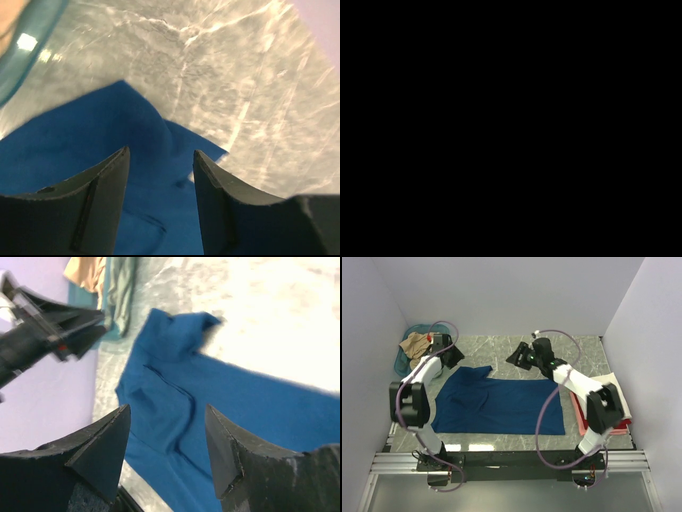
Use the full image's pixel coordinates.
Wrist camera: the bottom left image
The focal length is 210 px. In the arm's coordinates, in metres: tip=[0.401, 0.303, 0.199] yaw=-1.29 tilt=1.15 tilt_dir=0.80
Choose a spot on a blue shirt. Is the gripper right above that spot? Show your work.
Blue shirt: pixel (228, 400)
Where the gripper would land: (275, 400)
Gap right in the image ≈ -0.069 m
Gap up in the image ≈ -0.002 m
Image right, in the arm's axes = (cos(yaw), sin(yaw)) = (cos(-1.29), sin(-1.29)) = (0.277, -0.961)
Image up, in the arm's axes = (-sin(yaw), cos(yaw)) = (0.961, 0.277)
Move = gap right × image right + gap up × image up = -0.069 × (0.277, -0.961) + (-0.002) × (0.961, 0.277) = (-0.021, 0.066) m
Target = tip + move = (0.401, 0.303) + (-0.021, 0.066) = (0.380, 0.369) m
Distance to move = √((-0.021)² + 0.066²) = 0.069 m
Lined up (within 0.02 m)? 0.069 ≥ 0.02, so no
